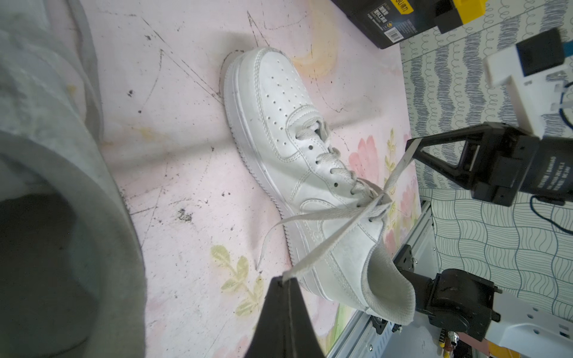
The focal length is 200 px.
estimated depth of pixel (406, 21) (millimetres) = 341
pixel (368, 26) to pixel (342, 45) straight line (millimetres) = 70
pixel (224, 288) z distance from camera (millimetres) = 200
depth order pixel (117, 328) vs pixel (122, 82) - farther = pixel (122, 82)
